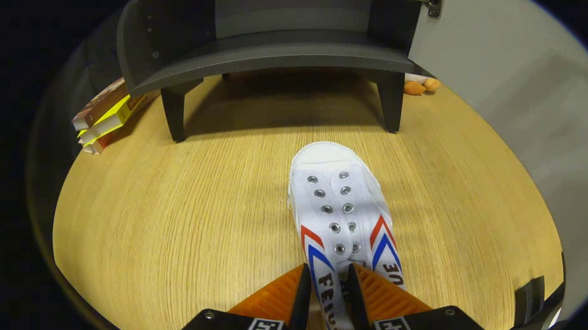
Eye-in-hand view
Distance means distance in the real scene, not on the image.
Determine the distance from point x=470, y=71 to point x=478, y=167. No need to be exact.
About 0.21 m
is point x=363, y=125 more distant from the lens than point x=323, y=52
Yes
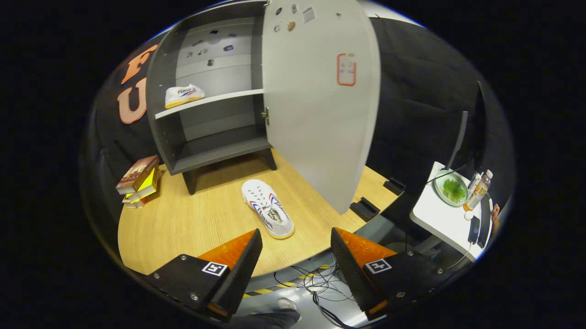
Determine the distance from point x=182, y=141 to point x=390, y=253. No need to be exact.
About 0.71 m
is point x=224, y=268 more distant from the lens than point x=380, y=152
No
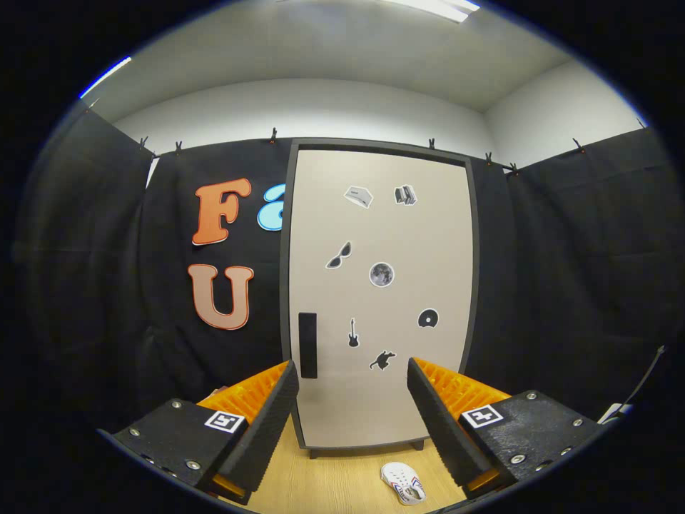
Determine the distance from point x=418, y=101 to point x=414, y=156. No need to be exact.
About 1.45 m
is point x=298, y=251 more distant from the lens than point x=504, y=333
No
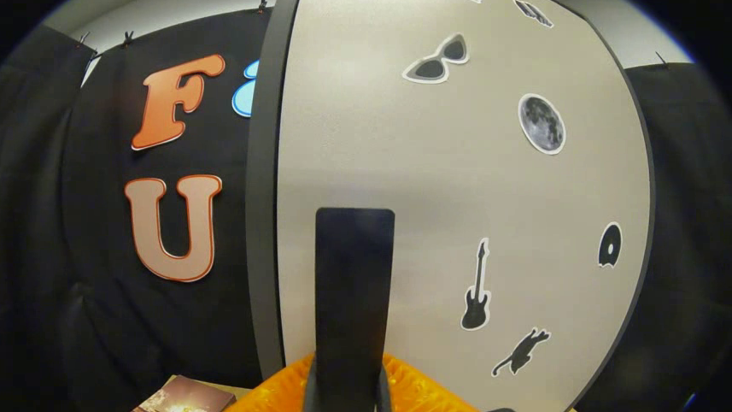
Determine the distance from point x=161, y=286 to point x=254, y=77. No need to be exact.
About 0.66 m
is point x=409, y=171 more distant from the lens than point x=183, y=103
No
